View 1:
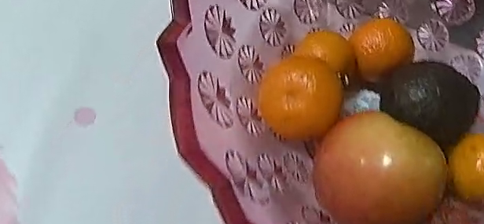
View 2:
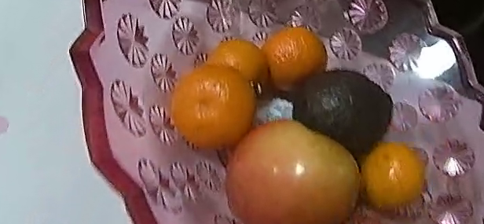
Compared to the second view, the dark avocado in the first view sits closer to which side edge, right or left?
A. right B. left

A

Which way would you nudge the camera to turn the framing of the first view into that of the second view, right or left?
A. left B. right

B

